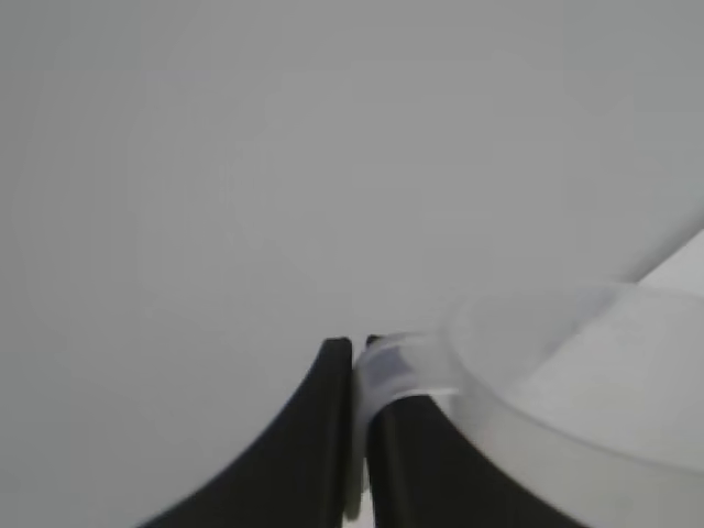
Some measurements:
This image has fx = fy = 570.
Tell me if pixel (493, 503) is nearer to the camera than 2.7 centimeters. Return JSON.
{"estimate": false}
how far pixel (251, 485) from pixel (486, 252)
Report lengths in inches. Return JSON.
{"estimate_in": 15.1}
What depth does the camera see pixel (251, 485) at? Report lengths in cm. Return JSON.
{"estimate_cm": 6.9}
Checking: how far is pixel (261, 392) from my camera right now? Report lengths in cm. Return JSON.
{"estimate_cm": 40.8}
